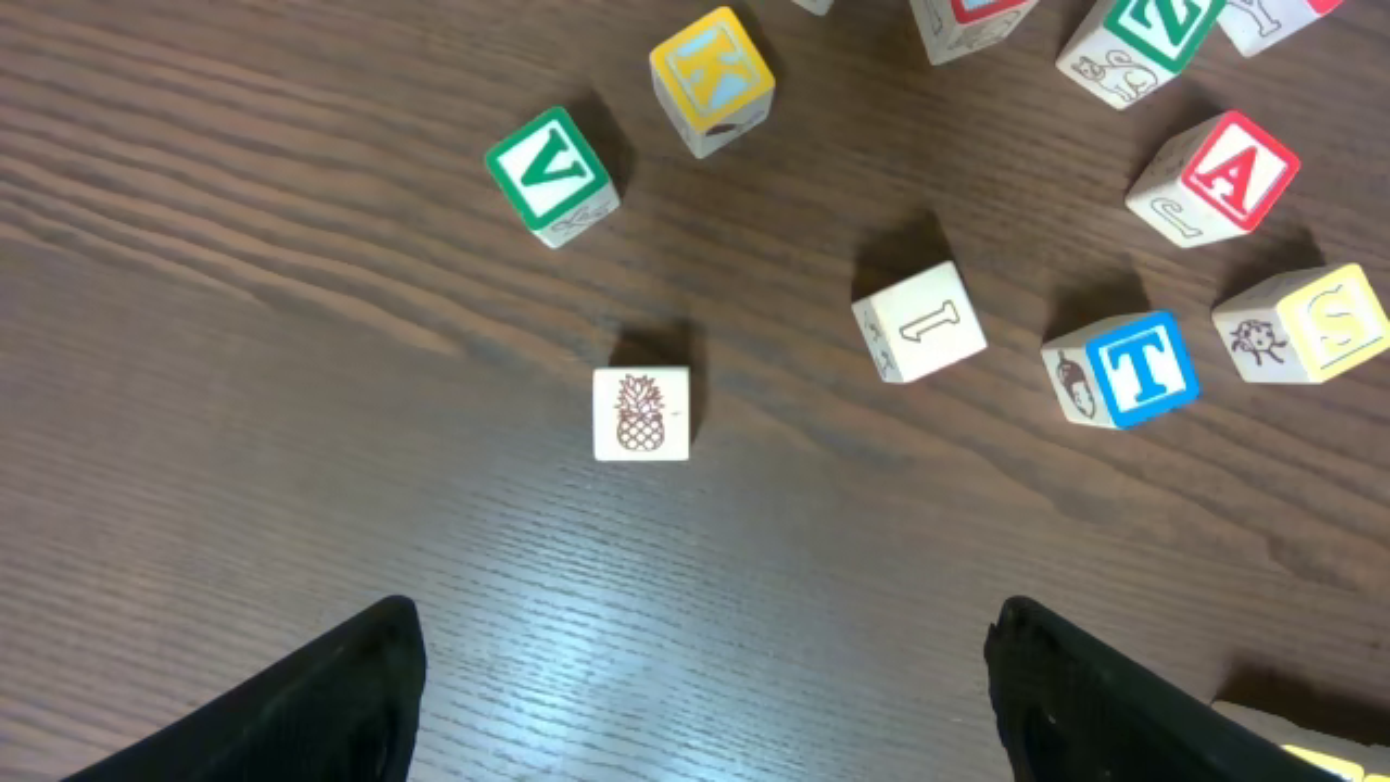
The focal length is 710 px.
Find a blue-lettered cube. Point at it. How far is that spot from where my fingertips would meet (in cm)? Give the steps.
Where the fingertips would meet: at (692, 641), depth: about 9.5 cm
Blue-lettered cube: at (1121, 372), depth: about 22.3 cm
Ahead = object depth - fingertip depth = 22.3 - 9.5 = 12.8 cm
Right of the fingertips: about 13.5 cm
Down from the fingertips: about -4.0 cm
Distance = sqrt(ahead^2 + right^2 + down^2) = sqrt(12.8^2 + 13.5^2 + (-4.0)^2) = 19.0 cm
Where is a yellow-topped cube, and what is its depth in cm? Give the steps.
Pixel: (711, 77)
Edges: (667, 110), (757, 54)
Apparent size = sqrt((757 - 667)^2 + (110 - 54)^2) = 106 px
Real size: about 3.3 cm
Distance from the camera = focal length * real size / apparent size = 710 * 3.3 / 106 = 22.1 cm
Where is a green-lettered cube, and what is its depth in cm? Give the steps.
Pixel: (552, 177)
Edges: (513, 205), (592, 152)
Apparent size = sqrt((592 - 513)^2 + (205 - 152)^2) = 95 px
Real size: about 3.0 cm
Distance from the camera = focal length * real size / apparent size = 710 * 3.0 / 95 = 22.4 cm
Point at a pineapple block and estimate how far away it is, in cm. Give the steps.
Pixel: (639, 392)
Edges: (594, 413), (689, 413)
Apparent size = 689 - 594 = 95 px
Real size: about 3.0 cm
Distance from the camera = focal length * real size / apparent size = 710 * 3.0 / 95 = 22.4 cm
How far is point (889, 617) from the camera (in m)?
0.256
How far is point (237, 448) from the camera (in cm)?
25.5
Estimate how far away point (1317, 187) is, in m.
0.250
